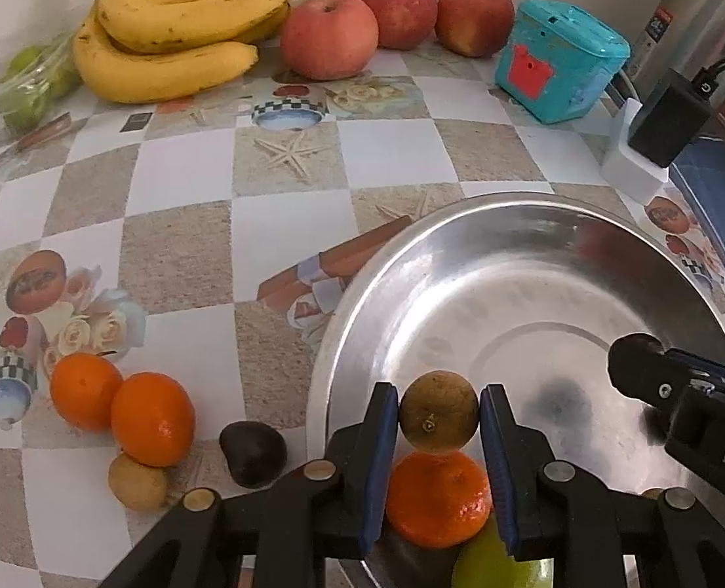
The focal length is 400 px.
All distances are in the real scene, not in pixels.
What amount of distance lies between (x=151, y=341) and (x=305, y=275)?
0.269ft

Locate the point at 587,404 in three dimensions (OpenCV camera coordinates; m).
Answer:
(0.109, 0.056, 0.171)

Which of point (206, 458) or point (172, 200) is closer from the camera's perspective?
point (206, 458)

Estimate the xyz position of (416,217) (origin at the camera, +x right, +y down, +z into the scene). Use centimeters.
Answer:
(2.9, -4.2, 21.5)

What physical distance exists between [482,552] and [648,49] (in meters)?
0.452

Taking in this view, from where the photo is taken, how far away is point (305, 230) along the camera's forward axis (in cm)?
20.3

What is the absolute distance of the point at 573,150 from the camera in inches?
10.36

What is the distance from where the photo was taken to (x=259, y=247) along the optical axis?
19.6 cm

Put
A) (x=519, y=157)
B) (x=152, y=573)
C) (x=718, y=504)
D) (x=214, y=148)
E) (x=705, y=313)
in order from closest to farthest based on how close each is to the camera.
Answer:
(x=152, y=573), (x=718, y=504), (x=705, y=313), (x=214, y=148), (x=519, y=157)

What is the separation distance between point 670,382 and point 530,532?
0.081 m

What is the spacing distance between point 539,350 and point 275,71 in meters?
0.271

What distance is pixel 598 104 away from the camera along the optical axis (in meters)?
0.308

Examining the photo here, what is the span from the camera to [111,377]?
0.138m

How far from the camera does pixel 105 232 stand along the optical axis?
0.632ft

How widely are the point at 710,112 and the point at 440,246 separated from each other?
0.703 feet

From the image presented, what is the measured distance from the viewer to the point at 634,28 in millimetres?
366

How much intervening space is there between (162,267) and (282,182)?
0.080 m

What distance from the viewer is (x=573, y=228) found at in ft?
0.629

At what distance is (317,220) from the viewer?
8.14 inches

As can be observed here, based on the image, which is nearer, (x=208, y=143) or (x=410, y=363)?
(x=410, y=363)

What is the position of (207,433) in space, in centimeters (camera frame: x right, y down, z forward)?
(-6.7, 5.8, 15.5)

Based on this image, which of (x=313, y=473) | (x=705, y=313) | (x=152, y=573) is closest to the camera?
(x=152, y=573)

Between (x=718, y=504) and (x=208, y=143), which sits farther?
(x=208, y=143)
